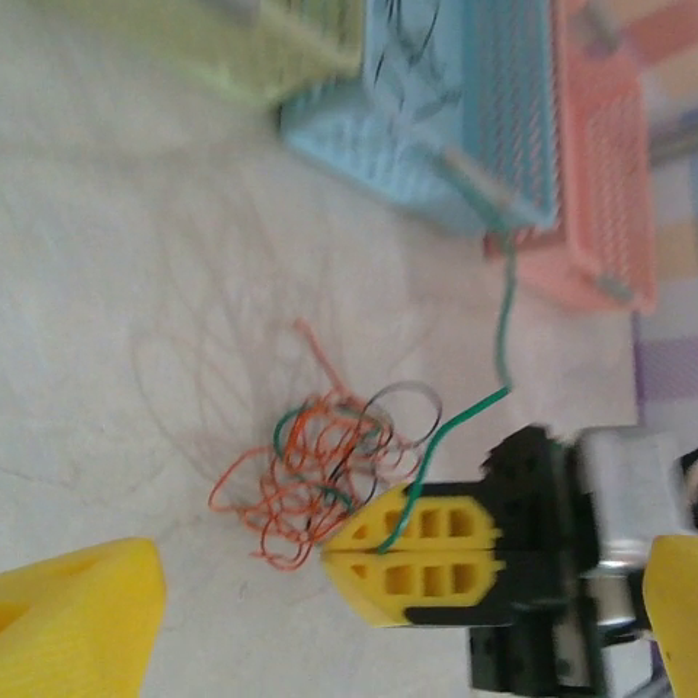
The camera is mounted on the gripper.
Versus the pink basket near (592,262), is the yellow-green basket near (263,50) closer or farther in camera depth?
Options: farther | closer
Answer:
closer
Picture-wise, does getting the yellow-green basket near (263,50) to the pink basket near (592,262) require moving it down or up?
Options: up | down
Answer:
down
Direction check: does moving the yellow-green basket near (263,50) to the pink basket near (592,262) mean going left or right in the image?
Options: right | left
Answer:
right
